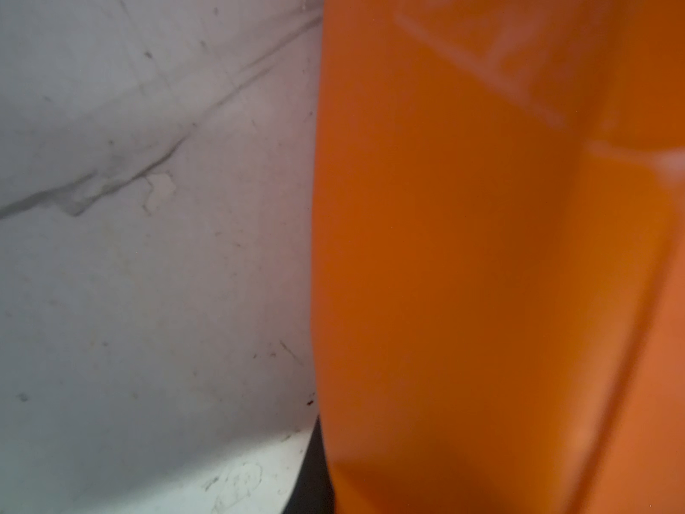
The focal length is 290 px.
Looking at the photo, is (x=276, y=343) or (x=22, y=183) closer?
(x=22, y=183)

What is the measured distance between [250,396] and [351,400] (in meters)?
0.04

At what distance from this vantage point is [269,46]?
0.257 feet

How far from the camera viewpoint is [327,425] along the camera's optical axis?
0.08 m

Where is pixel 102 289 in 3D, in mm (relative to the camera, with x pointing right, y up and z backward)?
(-63, -8, -75)

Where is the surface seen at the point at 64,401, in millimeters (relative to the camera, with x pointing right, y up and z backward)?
(-74, -36, -76)

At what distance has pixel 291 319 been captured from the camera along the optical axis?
0.10 meters

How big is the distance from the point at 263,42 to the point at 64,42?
0.146 feet

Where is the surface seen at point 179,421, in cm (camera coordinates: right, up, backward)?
(-5.0, -4.7, -8.8)

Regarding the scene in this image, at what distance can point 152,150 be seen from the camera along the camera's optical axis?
0.07m

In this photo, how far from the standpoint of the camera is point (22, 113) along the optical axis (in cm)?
6.3

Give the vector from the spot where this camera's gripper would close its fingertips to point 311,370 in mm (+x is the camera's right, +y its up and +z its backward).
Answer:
(-9, 13, -7)

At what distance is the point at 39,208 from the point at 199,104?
44 mm

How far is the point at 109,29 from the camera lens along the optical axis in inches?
2.60

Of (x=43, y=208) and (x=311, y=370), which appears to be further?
(x=311, y=370)

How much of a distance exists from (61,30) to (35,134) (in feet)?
0.07

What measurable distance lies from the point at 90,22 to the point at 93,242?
0.05 m

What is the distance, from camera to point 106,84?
6.8cm

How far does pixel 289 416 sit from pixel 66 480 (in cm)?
6.2

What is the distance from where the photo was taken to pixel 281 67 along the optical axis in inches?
3.17

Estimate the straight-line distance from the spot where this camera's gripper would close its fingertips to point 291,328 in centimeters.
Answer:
3.2

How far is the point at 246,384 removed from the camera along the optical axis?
0.09m
